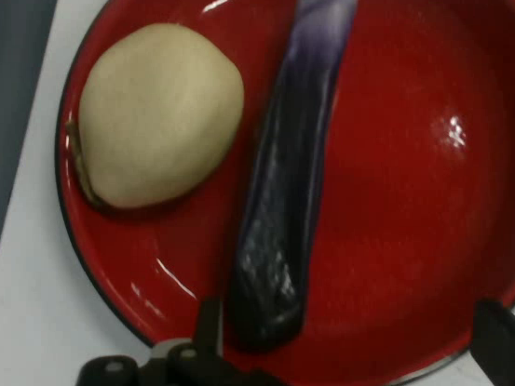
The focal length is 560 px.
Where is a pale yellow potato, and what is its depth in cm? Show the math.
Location: (158, 114)
Edge pixels: (116, 207), (195, 32)
Size in pixels = √((195 − 116)² + (207 − 32)²) = 192 px
Actual size ≈ 9.0 cm
Distance = focal length × actual size ÷ size in pixels = 560 × 9.0 ÷ 192 = 26.2 cm
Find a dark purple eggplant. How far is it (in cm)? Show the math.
Location: (287, 203)
Edge pixels: (254, 161), (322, 172)
Size in pixels = √((322 − 254)² + (172 − 161)²) = 69 px
Actual size ≈ 3.2 cm
Distance = focal length × actual size ÷ size in pixels = 560 × 3.2 ÷ 69 = 26.0 cm
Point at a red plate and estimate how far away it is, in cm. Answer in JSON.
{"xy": [417, 175], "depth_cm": 28.8}
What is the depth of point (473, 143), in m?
0.285
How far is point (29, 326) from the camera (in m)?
0.302
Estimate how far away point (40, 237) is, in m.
0.309
